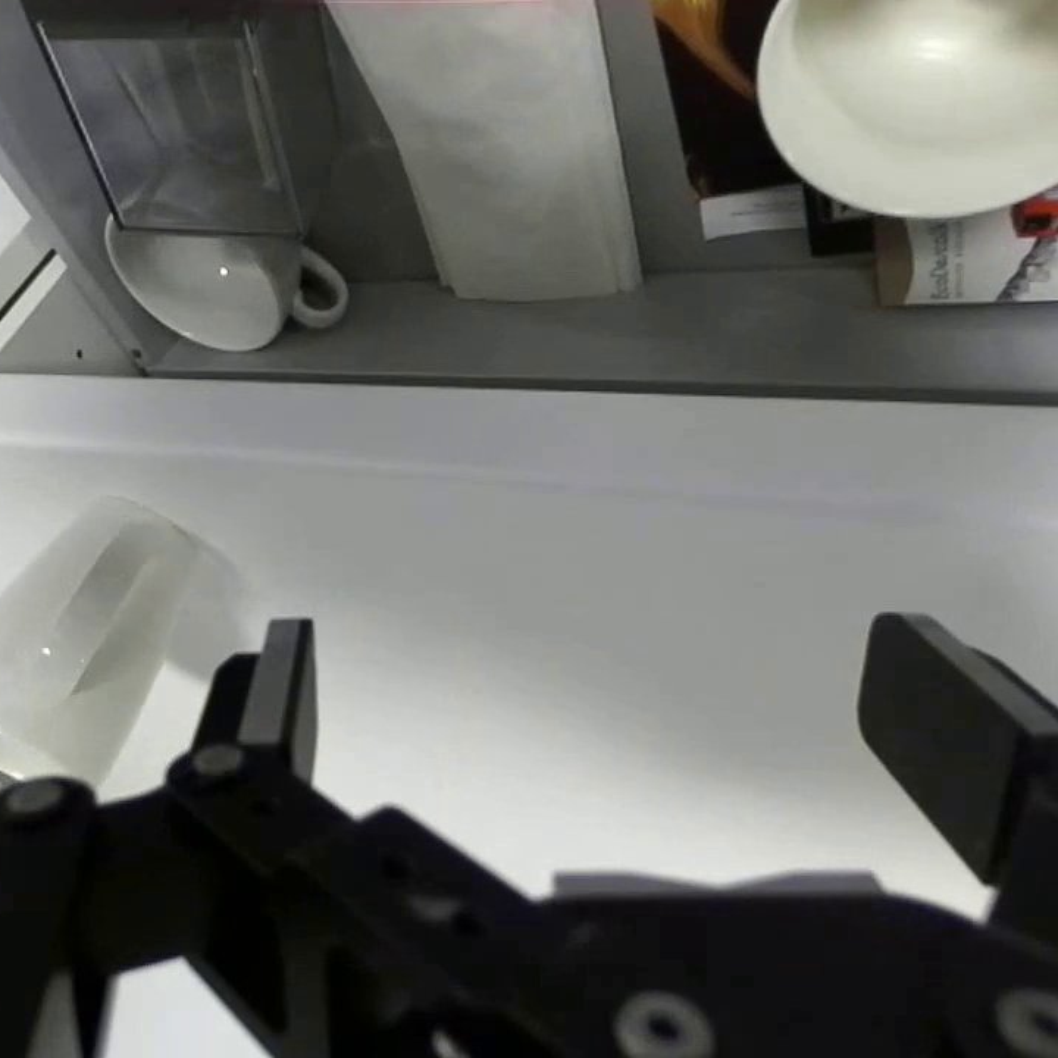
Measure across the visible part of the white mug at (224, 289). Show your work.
Real size ≈ 11.8 cm
Edge pixels: (121, 277), (345, 305)
Size in the image = √((345 − 121)² + (305 − 277)²) = 226 px
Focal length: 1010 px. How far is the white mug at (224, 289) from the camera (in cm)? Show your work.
Distance = focal length × real size ÷ size in the image = 1010 × 11.8 ÷ 226 = 52.7 cm
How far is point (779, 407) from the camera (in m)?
0.265
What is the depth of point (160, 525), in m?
0.392
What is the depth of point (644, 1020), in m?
0.072
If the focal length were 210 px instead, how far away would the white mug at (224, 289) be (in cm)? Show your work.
Distance = focal length × real size ÷ size in the image = 210 × 11.8 ÷ 226 = 11.0 cm
